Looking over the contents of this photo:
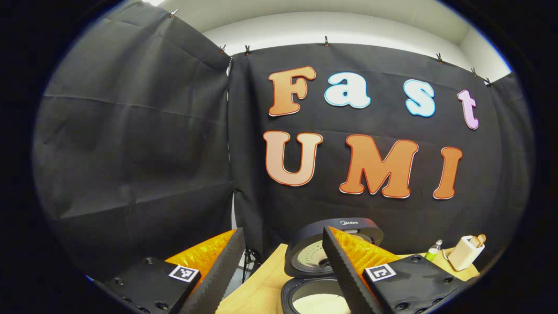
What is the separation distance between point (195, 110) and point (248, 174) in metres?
0.529

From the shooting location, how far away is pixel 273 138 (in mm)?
931

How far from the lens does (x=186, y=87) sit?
27.27 inches

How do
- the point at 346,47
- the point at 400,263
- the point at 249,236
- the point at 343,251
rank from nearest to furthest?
the point at 400,263 → the point at 343,251 → the point at 346,47 → the point at 249,236

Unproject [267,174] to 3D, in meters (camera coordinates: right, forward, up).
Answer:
(-0.070, 0.985, -0.115)

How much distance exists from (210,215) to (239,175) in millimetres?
335

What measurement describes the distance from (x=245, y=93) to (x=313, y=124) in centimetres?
51.8

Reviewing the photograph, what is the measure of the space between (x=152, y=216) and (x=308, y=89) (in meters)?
1.020

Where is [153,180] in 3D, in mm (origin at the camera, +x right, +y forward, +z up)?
(-507, 531, -106)

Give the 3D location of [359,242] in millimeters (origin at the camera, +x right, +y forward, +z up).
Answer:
(64, 106, -78)

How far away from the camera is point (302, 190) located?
86.2 centimetres

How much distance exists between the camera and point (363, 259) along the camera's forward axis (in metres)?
0.083

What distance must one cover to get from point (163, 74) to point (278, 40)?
32.75 inches

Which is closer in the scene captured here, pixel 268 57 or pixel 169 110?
pixel 169 110

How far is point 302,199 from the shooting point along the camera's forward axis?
865 mm

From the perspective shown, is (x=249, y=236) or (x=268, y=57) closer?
(x=268, y=57)

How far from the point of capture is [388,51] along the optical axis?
2.081 ft

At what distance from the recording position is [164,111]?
0.584 m

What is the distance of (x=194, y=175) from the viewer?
76.0 centimetres

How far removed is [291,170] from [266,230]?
0.523 meters

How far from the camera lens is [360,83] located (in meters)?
0.721

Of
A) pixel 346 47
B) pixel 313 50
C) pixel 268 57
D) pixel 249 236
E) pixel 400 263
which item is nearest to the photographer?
pixel 400 263

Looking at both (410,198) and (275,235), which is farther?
(275,235)
